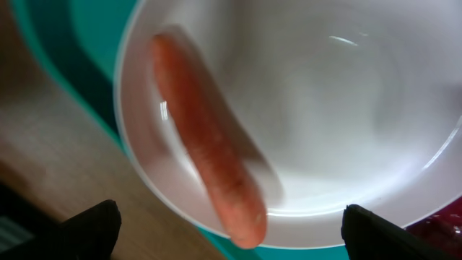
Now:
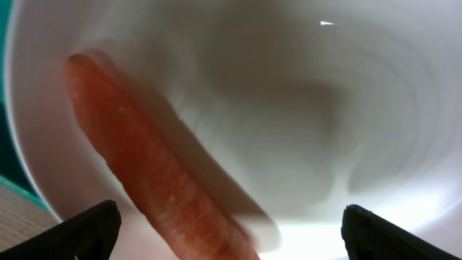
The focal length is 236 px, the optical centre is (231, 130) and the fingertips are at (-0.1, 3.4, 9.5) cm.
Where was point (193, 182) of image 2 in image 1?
[219, 130]
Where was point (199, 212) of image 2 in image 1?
[223, 153]
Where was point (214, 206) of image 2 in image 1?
[232, 150]
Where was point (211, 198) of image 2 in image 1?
[228, 144]
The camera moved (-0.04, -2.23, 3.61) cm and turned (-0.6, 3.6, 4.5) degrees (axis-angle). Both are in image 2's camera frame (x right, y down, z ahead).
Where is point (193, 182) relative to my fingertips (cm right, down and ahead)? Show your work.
Same point in image 1: (219, 130)
Lens distortion: small
With the camera's turn undone = (219, 130) rotated by (0.6, -3.6, -4.5) degrees = (204, 129)
Disparity in y = 129 - 182 = -53 px
Pixels from centre = 129 - 130 = -1 px
Depth = (focal length × move down - pixels from centre × move ahead) / disparity = (236 × (-2.23) - (-1) × 3.61) / (-53) = (-526.28 - (-3.61)) / (-53) = -522.67 / (-53) = 9.9 cm
Right of the camera = (x - centre x) × depth / focal length = (193 - 231) × 9.9 / 236 = -1.6 cm
Down from the camera = (y - centre y) × depth / focal length = (182 - 130) × 9.9 / 236 = 2.2 cm
Offset = (right, down, depth) - fingertips = (-1.6, 2.2, 9.9) - (-0.1, 3.4, 9.5) = (-1.5, -1.2, 0.4) cm
Between the fingers? maybe
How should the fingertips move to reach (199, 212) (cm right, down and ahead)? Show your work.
Same point in image 1: (223, 153)
Lens distortion: small
With the camera's turn undone = (223, 153) rotated by (0.6, -3.6, -4.5) degrees = (210, 152)
Disparity in y = 152 - 212 = -60 px
Pixels from centre = 152 - 130 = 22 px
Depth = (focal length × move down - pixels from centre × move ahead) / disparity = (236 × (-2.23) - 22 × 3.61) / (-60) = (-526.28 - 79.42) / (-60) = -605.7 / (-60) = 10.1 cm
Right of the camera = (x - centre x) × depth / focal length = (199 - 231) × 10.1 / 236 = -1.4 cm
Down from the camera = (y - centre y) × depth / focal length = (212 - 130) × 10.1 / 236 = 3.5 cm
Offset = (right, down, depth) - fingertips = (-1.4, 3.5, 10.1) - (-0.1, 3.4, 9.5) = (-1.3, 0.1, 0.6) cm
Between the fingers? yes
